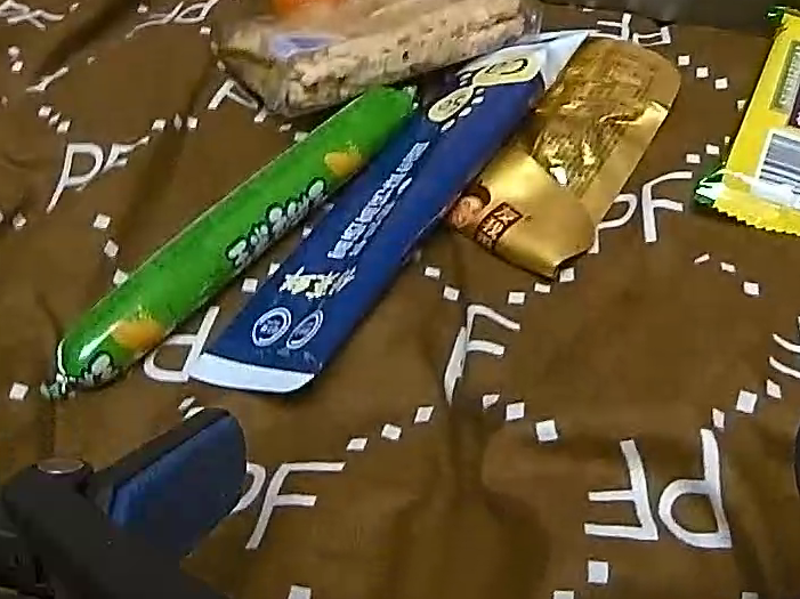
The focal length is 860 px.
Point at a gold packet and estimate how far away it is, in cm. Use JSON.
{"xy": [539, 203], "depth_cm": 23.8}
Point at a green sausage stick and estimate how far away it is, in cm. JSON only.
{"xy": [266, 209], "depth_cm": 22.8}
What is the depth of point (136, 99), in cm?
26.5
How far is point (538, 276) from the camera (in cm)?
22.5
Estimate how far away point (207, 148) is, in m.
0.26
